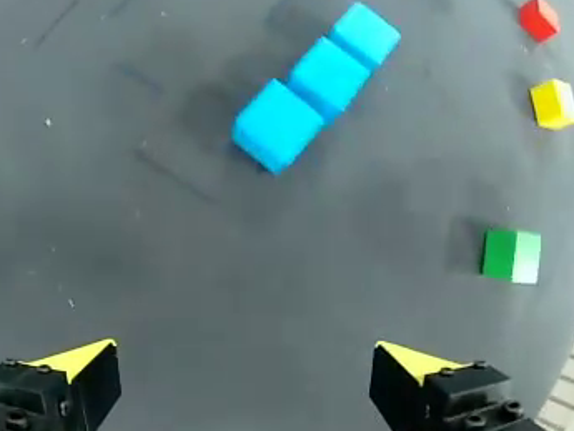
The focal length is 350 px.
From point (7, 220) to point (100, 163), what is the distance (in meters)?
0.07

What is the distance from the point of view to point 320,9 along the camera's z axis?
0.648ft

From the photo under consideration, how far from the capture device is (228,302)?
0.571ft

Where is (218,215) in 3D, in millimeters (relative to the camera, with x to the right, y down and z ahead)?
(-35, 0, 176)

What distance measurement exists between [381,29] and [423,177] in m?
0.09

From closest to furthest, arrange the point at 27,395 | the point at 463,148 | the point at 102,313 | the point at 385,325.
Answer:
1. the point at 27,395
2. the point at 102,313
3. the point at 385,325
4. the point at 463,148

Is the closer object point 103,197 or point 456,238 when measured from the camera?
point 103,197

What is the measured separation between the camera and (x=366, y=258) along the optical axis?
19.1cm

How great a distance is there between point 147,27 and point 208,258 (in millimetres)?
141

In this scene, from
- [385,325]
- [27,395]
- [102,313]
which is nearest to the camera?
[27,395]

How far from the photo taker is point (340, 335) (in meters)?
0.18

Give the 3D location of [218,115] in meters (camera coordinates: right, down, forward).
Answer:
(-0.036, -0.054, 0.180)

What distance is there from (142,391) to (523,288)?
0.875 ft

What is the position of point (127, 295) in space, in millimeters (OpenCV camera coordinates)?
(-81, 41, 163)

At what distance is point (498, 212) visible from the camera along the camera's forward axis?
0.706 ft

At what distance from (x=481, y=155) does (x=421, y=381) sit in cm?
19.1

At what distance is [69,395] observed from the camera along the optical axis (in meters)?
0.06

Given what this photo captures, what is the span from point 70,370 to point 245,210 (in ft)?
0.40

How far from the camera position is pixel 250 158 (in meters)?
0.18

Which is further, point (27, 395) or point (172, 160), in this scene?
point (172, 160)

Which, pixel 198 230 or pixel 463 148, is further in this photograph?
pixel 463 148

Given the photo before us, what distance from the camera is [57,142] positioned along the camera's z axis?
0.16 m

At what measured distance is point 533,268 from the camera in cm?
18.5
